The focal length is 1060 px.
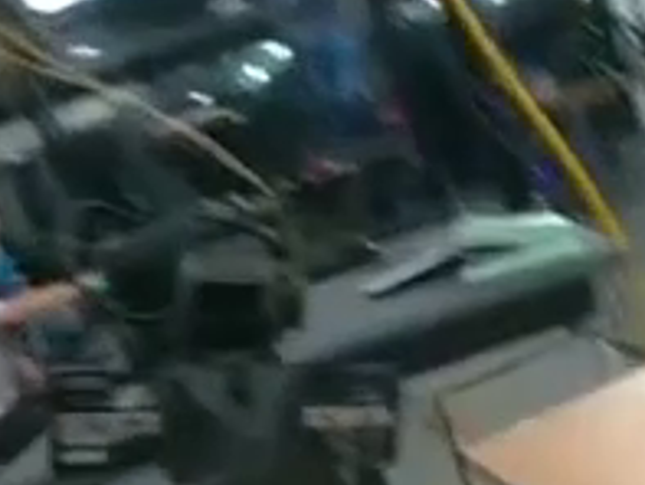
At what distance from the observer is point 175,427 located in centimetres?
58.0

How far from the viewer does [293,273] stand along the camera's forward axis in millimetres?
623

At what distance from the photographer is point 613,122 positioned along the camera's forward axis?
5542 mm

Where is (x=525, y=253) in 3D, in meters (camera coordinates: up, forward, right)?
(-0.013, 1.099, 0.215)

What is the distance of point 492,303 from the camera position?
1.035 meters

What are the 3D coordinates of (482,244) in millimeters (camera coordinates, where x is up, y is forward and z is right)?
(-3, 1138, 175)

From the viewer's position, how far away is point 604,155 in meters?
5.579

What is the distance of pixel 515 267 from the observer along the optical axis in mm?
1092

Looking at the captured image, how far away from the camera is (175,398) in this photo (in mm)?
581

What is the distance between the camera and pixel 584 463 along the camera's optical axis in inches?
20.94

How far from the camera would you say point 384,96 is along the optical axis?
40.66 inches
